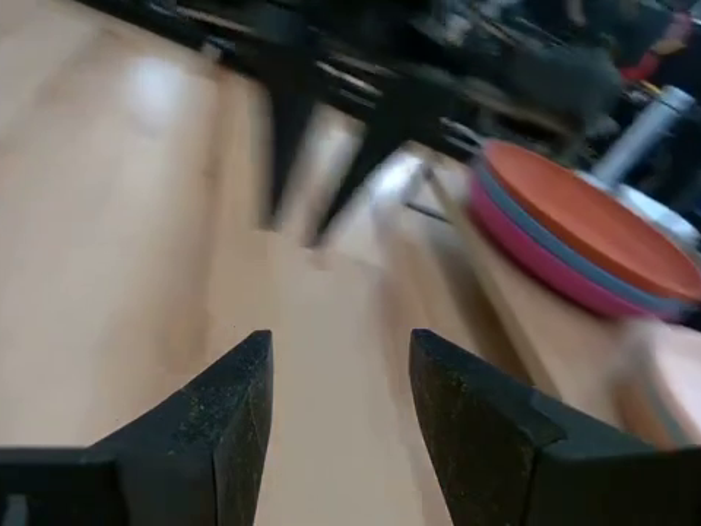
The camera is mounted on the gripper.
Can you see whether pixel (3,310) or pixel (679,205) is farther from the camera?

pixel (679,205)

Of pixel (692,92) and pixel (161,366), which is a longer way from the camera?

pixel (692,92)

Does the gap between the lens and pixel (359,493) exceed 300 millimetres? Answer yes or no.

no

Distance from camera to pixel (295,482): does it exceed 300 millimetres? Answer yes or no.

no

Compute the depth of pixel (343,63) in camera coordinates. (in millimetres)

195 millimetres

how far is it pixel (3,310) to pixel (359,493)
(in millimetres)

177 millimetres

